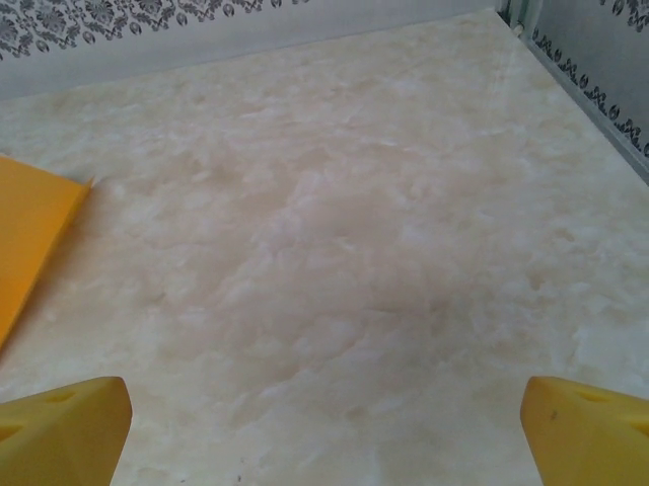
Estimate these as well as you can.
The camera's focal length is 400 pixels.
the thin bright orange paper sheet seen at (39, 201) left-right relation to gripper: Left
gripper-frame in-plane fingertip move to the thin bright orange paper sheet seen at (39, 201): 23.4 centimeters left, then 3.5 centimeters down
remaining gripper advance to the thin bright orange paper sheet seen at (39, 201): 24.0 centimeters
